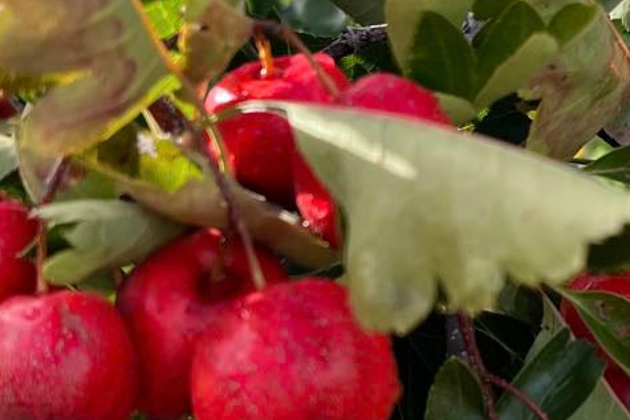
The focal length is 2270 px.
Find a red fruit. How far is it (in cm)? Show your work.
Position in the image: (292, 382)
Opposite edges: (190, 399), (393, 361)
Size in pixels = √((393 − 190)² + (399 − 361)²) = 207 px
Real size ≈ 2.5 cm
Depth = focal length × real size / size in pixels = 2270 × 2.5 / 207 = 27.4 cm
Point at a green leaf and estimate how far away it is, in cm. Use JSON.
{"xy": [460, 236], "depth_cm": 24.6}
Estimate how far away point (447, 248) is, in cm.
24.7
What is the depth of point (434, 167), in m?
0.25
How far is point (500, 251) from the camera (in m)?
0.24
